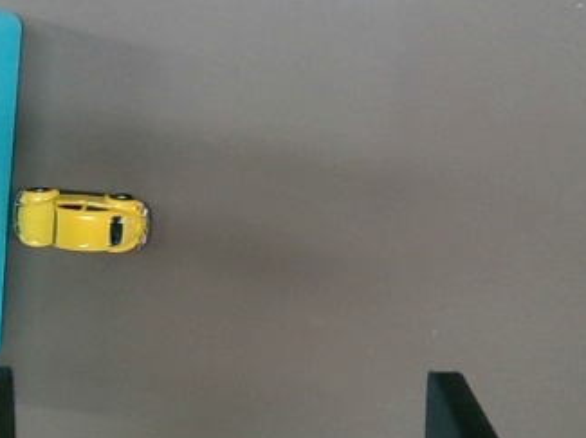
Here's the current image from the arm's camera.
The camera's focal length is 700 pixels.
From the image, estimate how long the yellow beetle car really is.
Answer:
Judging from the image, the yellow beetle car is about 4.3 inches long.
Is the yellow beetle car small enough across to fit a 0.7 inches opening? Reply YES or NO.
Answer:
NO
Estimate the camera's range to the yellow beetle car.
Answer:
The distance from the camera to the yellow beetle car comes out to 22.3 inches.
